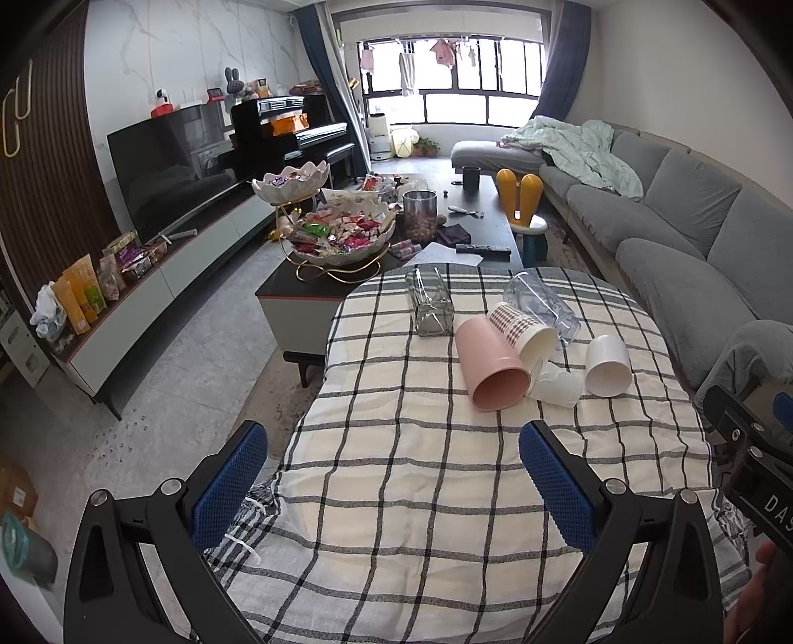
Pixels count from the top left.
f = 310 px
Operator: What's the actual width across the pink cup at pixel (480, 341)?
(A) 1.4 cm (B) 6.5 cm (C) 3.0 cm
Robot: (B) 6.5 cm
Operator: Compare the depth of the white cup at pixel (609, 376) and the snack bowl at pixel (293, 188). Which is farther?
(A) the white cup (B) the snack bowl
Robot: (B) the snack bowl
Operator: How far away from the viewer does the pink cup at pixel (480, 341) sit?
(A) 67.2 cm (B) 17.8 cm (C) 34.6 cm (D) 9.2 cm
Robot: (C) 34.6 cm
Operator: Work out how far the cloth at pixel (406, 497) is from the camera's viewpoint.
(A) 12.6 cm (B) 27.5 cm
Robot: (B) 27.5 cm
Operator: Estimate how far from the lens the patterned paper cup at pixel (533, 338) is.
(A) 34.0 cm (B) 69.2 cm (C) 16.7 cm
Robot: (A) 34.0 cm
